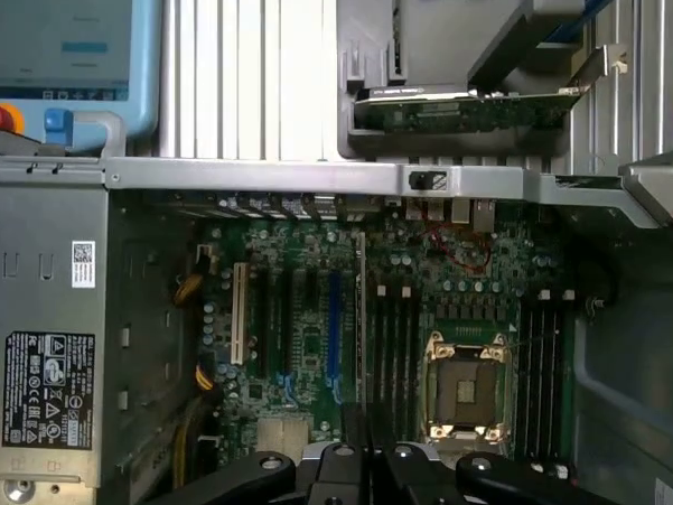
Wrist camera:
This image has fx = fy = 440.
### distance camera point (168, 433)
About 338 mm

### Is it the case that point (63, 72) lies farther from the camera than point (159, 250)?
Yes

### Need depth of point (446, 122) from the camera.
About 356 mm

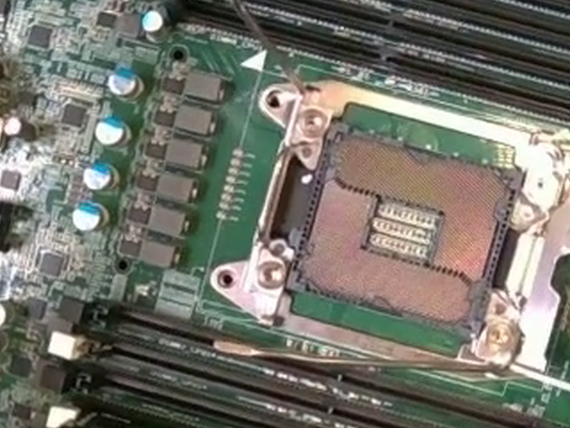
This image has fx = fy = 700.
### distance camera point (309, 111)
About 210 mm

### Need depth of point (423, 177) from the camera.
About 214 mm

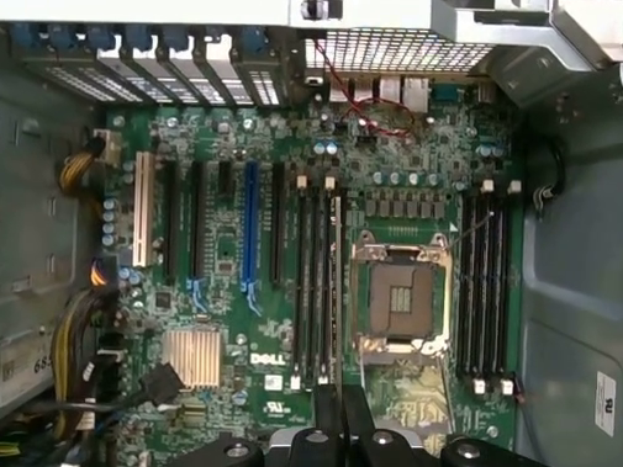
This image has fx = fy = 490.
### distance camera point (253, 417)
About 380 mm

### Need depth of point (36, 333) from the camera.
About 303 mm

